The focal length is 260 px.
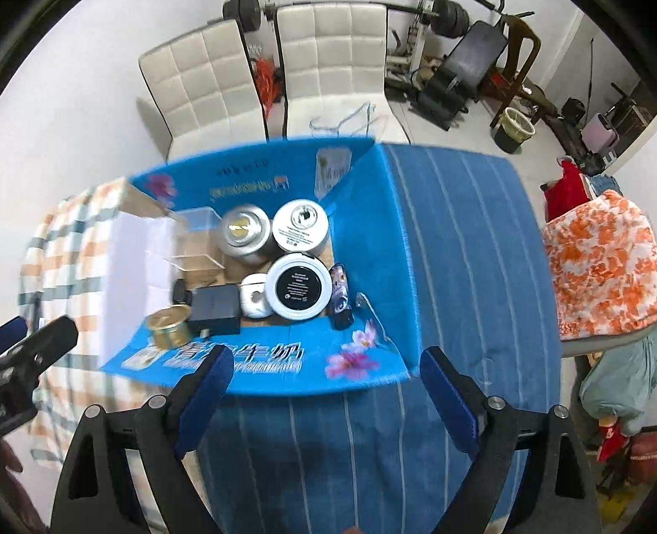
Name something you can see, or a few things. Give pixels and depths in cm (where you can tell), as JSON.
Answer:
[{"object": "gold tin", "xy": [168, 326], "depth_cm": 24.2}, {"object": "black-lidded jar", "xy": [299, 285], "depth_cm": 27.1}, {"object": "blue striped cloth", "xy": [461, 253], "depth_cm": 33.3}, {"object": "clear plastic cube", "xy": [195, 245]}, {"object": "black charger", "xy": [215, 308], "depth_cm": 26.7}, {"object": "small tube", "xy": [341, 299], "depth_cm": 27.3}]

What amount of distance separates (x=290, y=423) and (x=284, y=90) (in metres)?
1.039

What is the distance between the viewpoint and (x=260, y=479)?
0.788 ft

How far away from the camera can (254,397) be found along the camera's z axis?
0.908ft

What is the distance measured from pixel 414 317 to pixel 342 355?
0.247 feet

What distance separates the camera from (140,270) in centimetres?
27.6

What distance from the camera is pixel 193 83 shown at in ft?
2.185

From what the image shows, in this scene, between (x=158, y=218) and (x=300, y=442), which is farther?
(x=158, y=218)

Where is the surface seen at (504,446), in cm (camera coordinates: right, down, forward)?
(5.0, 4.9, 4.5)

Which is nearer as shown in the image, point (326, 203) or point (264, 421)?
point (264, 421)

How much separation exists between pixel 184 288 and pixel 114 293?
0.102m

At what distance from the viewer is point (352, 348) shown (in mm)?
236

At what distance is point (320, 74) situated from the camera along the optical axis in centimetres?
76.8

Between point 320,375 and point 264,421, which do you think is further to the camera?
point 264,421

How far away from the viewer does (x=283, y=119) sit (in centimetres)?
81.9

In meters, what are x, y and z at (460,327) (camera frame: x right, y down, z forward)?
(0.177, 0.079, 0.303)

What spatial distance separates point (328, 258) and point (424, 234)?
0.464ft

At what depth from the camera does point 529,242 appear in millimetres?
342
